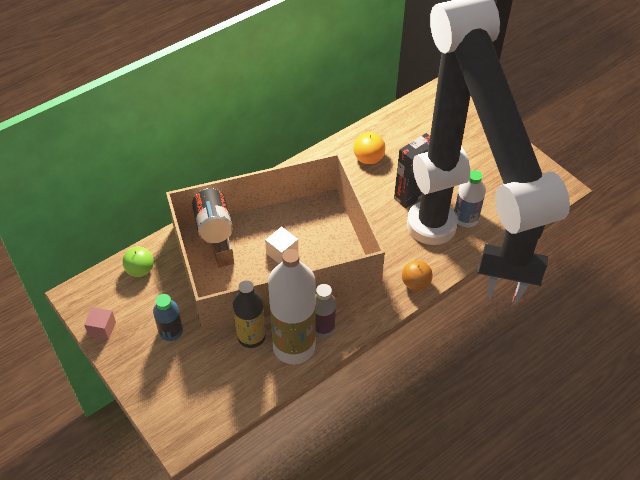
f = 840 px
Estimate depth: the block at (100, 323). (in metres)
around 1.72 metres
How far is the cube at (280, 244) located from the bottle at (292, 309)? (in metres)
around 0.31 metres
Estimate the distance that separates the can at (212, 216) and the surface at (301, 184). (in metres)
around 0.27 metres
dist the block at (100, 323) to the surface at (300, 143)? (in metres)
around 0.89 metres
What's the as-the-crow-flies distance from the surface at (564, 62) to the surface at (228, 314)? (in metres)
around 2.46 metres
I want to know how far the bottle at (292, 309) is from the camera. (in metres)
around 1.56 metres
